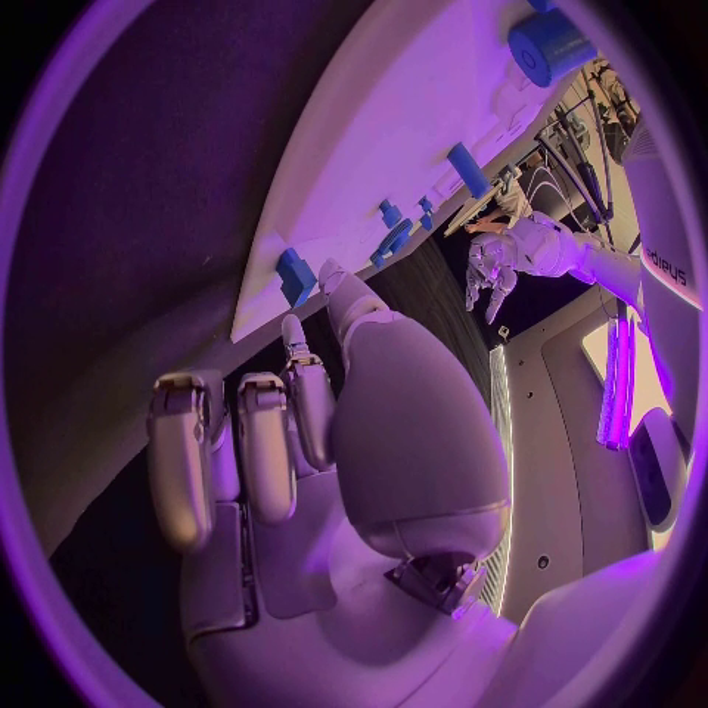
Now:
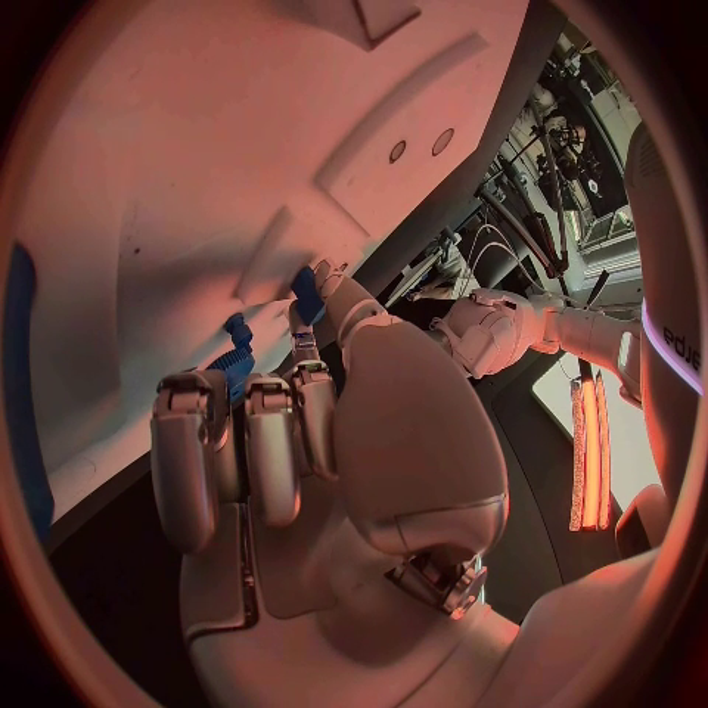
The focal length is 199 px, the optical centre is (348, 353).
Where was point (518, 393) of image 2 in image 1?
[569, 344]
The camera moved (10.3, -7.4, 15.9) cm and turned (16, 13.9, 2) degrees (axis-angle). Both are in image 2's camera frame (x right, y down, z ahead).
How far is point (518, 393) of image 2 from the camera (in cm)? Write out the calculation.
Match in image 1: (569, 344)
Lens distortion: too large to triangulate
Depth by eye ≈ 192.1 cm
